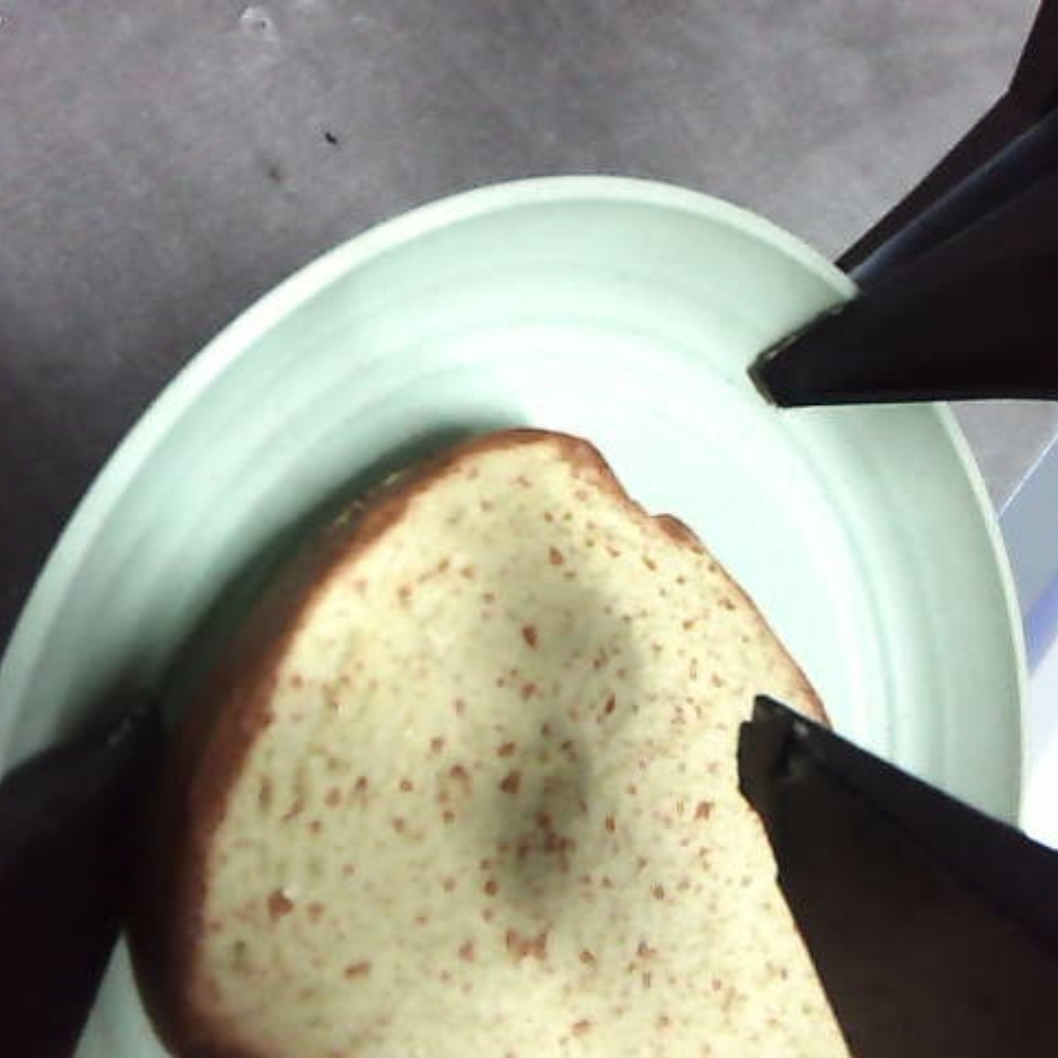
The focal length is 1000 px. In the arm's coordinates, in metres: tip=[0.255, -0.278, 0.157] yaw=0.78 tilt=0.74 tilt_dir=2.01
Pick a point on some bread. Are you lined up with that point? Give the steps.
Bread: at (455, 827)
Where the gripper would land, going straight down: (454, 732)
Offset right in the picture ≈ 0.001 m
Offset up in the picture ≈ -0.011 m
Picture right, in the arm's axes = (cos(yaw), sin(yaw)) = (cos(0.78), sin(0.78)) = (0.711, 0.703)
Picture up, in the arm's axes = (-sin(yaw), cos(yaw)) = (-0.703, 0.711)
Move = offset right * picture right + offset up * picture up = 0.001 * (0.711, 0.703) + (-0.011) * (-0.703, 0.711) = (0.008, -0.007) m
New position = tip + move = (0.255, -0.278) + (0.008, -0.007) = (0.263, -0.285) m
Length of the move = sqrt(0.008^2 + (-0.007)^2) = 0.011 m
Lined up (within 0.02 m)? 0.011 < 0.02, so yes
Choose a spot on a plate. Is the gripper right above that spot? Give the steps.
Plate: at (602, 309)
Where the gripper would land, going straight down: (454, 732)
Offset right in the picture ≈ 0.026 m
Offset up in the picture ≈ 0.070 m
Picture right, in the arm's axes = (cos(yaw), sin(yaw)) = (cos(0.78), sin(0.78)) = (0.711, 0.703)
Picture up, in the arm's axes = (-sin(yaw), cos(yaw)) = (-0.703, 0.711)
Move = offset right * picture right + offset up * picture up = 0.026 * (0.711, 0.703) + 0.070 * (-0.703, 0.711) = (-0.031, 0.068) m
New position = tip + move = (0.255, -0.278) + (-0.031, 0.068) = (0.224, -0.210) m
Length of the move = sqrt((-0.031)^2 + 0.068^2) = 0.075 m
Lined up (within 0.02 m)? 0.075 >= 0.02, so no
